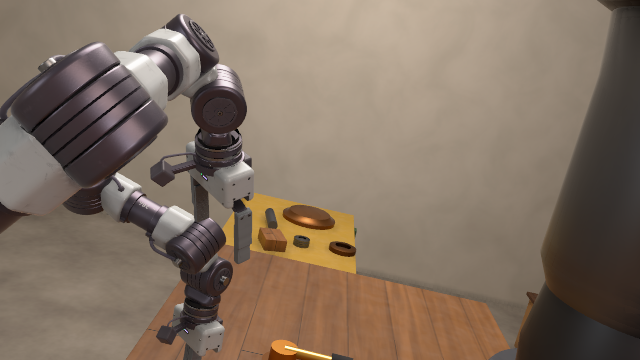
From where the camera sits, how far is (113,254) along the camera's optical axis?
3.434 m

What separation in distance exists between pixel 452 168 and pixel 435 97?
48.0cm

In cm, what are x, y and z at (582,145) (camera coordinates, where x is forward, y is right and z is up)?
(77.5, 34.8, 4.6)

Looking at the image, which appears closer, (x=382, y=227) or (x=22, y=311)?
(x=22, y=311)

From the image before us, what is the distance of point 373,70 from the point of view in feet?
12.151

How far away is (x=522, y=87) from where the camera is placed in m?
3.689

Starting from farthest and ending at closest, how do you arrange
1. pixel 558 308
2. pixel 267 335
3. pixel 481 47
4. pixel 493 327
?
1. pixel 481 47
2. pixel 493 327
3. pixel 267 335
4. pixel 558 308

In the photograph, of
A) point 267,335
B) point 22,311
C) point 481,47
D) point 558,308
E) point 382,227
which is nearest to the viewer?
point 558,308

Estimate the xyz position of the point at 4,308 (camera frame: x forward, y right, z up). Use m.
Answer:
(2.651, -1.430, -0.582)

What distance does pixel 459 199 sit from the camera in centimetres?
387.4

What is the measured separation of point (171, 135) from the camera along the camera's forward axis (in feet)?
12.656

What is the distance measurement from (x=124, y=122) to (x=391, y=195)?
3478 millimetres

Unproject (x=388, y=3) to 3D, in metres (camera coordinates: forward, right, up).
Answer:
(3.606, 0.422, 1.088)

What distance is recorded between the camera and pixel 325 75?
12.218 ft

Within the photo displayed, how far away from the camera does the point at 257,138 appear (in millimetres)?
3838

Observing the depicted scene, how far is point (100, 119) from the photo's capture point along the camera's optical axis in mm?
463

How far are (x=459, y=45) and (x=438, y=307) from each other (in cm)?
232.8

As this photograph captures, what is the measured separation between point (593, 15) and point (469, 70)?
802 mm

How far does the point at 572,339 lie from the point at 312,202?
3.183 meters

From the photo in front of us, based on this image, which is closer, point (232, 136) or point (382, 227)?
point (232, 136)

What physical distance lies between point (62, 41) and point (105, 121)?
3.696m

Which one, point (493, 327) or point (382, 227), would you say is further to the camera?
point (382, 227)

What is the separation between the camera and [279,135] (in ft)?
12.555
